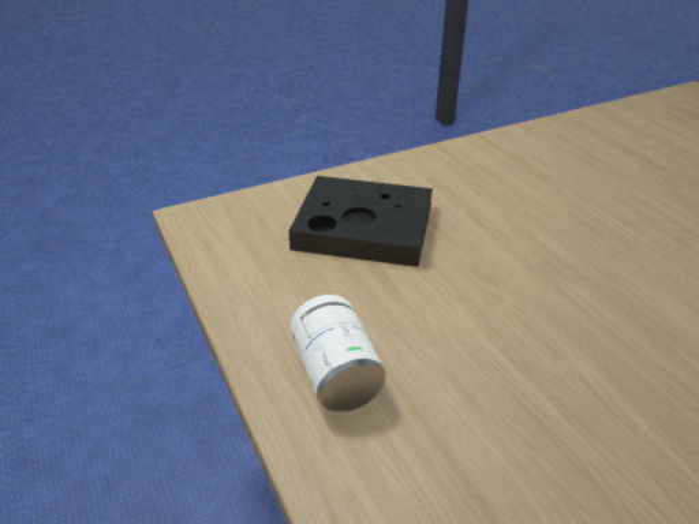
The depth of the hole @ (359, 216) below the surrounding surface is 0.9 cm.
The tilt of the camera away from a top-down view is 52 degrees.
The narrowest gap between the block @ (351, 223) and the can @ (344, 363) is 14.6 cm.
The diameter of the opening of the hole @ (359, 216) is 4.8 cm.
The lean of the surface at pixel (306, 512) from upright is 90 degrees.
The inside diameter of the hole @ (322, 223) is 4.1 cm.
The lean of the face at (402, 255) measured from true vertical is 0 degrees.
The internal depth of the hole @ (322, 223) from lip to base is 1.9 cm.
